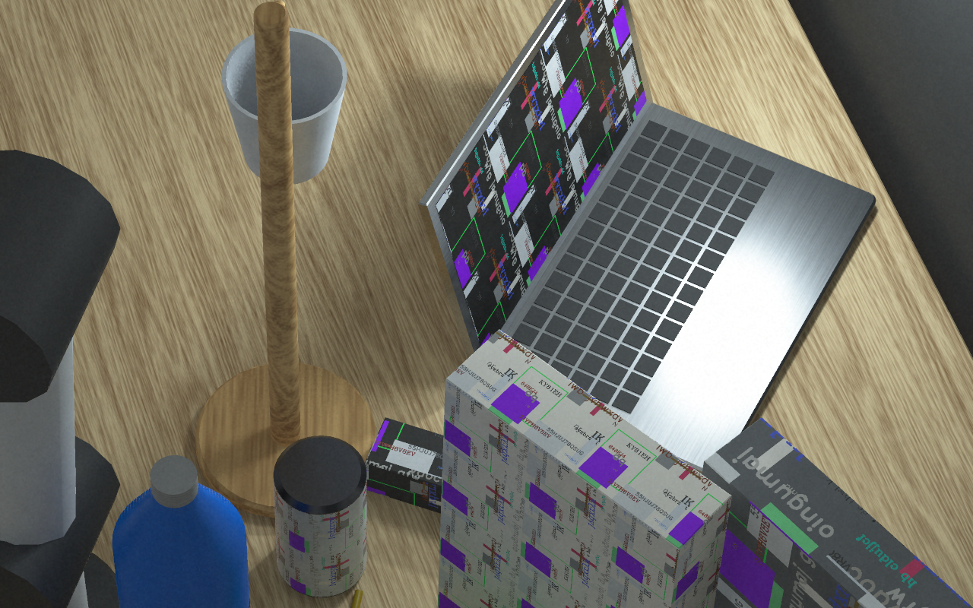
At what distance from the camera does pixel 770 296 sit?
261.9cm

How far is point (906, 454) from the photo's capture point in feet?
8.370

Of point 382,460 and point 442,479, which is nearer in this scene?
point 442,479

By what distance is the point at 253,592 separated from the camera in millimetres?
2464

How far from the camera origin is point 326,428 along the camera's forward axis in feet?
8.310

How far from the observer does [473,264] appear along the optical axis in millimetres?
2519

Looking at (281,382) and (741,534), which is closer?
(741,534)

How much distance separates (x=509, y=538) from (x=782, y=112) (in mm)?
591

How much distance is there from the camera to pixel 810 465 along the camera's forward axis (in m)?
2.201

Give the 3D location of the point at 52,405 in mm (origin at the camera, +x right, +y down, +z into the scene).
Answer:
(-274, 64, 2130)

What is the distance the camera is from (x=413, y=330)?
8.545 ft

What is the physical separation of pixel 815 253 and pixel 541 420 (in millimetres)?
516

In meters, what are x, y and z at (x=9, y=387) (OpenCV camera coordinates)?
(-0.290, 0.051, 2.051)

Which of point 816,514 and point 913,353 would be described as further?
point 913,353

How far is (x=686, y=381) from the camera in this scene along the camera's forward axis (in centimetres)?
256.9

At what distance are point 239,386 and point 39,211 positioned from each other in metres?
0.541

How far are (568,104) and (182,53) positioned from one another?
355 mm

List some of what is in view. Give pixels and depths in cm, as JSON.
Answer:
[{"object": "can", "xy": [321, 515], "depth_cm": 236.8}, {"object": "cup", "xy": [309, 99], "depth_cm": 235.9}]
